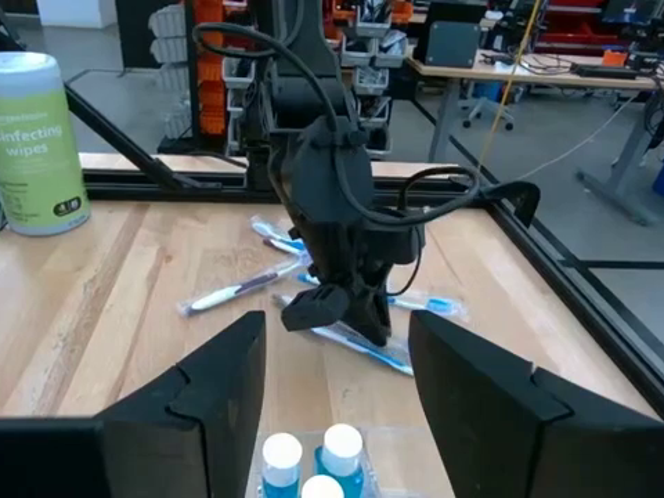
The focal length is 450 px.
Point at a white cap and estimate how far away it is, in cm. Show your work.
Pixel: (281, 450)
Edges: (263, 459), (300, 459)
Apparent span = 300 − 263 = 37 px
Physical span ≈ 2.1 cm
Distance from the camera = focal length × physical span / apparent span = 450 × 2.1 / 37 = 25.5 cm
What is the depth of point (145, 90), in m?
3.748
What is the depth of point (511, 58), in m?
2.276
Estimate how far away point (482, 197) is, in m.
0.713
